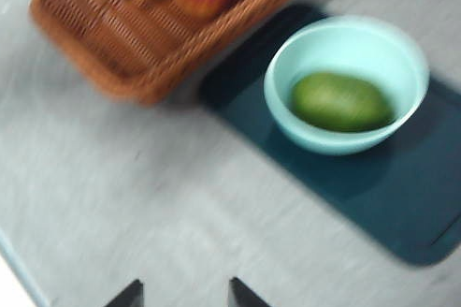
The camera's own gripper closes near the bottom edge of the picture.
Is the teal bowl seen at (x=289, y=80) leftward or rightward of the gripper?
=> Right
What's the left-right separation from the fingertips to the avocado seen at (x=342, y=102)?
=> Right: 5.0 inches
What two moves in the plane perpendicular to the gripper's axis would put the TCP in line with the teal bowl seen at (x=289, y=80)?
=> Right: 3.8 inches / up: 1.0 inches
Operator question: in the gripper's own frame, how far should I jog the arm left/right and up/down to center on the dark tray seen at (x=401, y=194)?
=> Right: 7.1 inches / down: 2.2 inches
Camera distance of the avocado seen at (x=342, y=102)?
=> 13.3 inches
